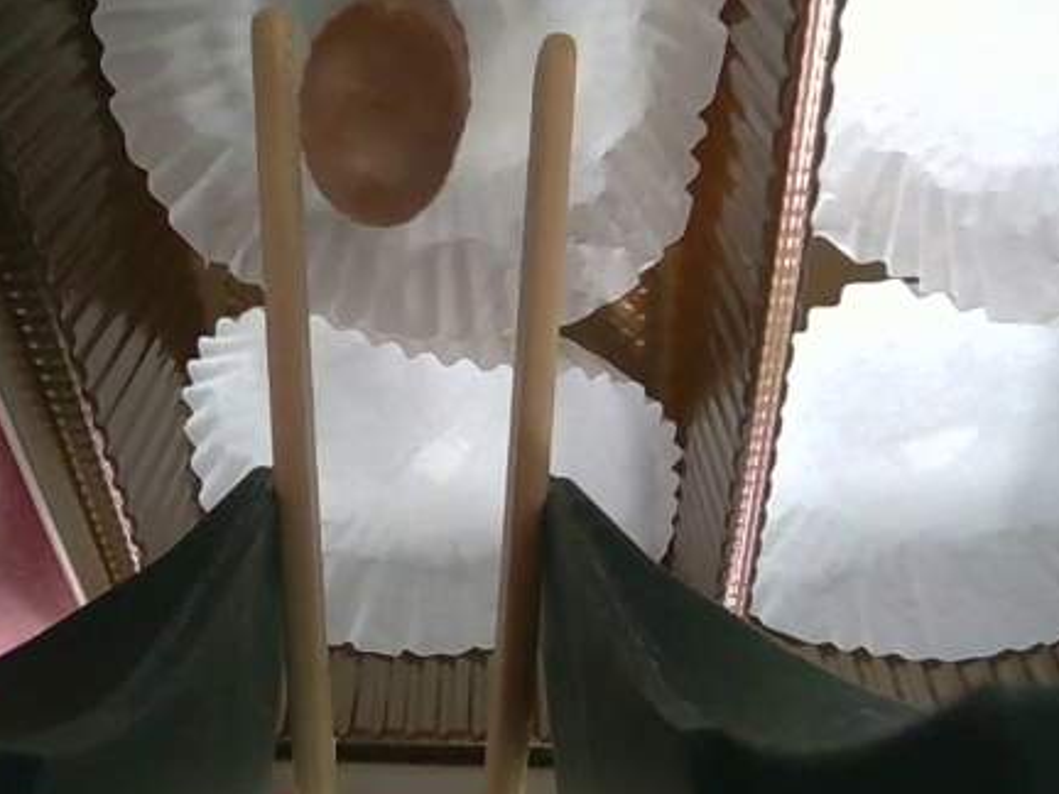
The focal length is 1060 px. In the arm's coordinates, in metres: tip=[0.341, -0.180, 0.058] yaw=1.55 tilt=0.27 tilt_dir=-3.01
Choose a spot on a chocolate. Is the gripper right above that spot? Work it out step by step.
Chocolate: pixel (388, 77)
Spot straight below the gripper: (432, 317)
Offset right in the image: about -0.004 m
Offset up in the image: about 0.052 m
Image right, in the arm's axes = (cos(yaw), sin(yaw)) = (cos(1.55), sin(1.55)) = (0.021, 1.000)
Image up, in the arm's axes = (-sin(yaw), cos(yaw)) = (-1.000, 0.021)
Move = offset right * image right + offset up * image up = -0.004 * (0.021, 1.000) + 0.052 * (-1.000, 0.021) = (-0.052, -0.003) m
New position = tip + move = (0.341, -0.180) + (-0.052, -0.003) = (0.289, -0.183) m
Length of the move = sqrt((-0.052)^2 + (-0.003)^2) = 0.052 m
Lined up (within 0.02 m)? 0.052 >= 0.02, so no
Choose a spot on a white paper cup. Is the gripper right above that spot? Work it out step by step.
White paper cup: pixel (1016, 459)
Spot straight below the gripper: (432, 317)
Offset right in the image: about 0.111 m
Offset up in the image: about -0.028 m
Image right, in the arm's axes = (cos(yaw), sin(yaw)) = (cos(1.55), sin(1.55)) = (0.021, 1.000)
Image up, in the arm's axes = (-sin(yaw), cos(yaw)) = (-1.000, 0.021)
Move = offset right * image right + offset up * image up = 0.111 * (0.021, 1.000) + (-0.028) * (-1.000, 0.021) = (0.030, 0.110) m
New position = tip + move = (0.341, -0.180) + (0.030, 0.110) = (0.371, -0.070) m
Length of the move = sqrt(0.030^2 + 0.110^2) = 0.114 m
Lined up (within 0.02 m)? 0.114 >= 0.02, so no
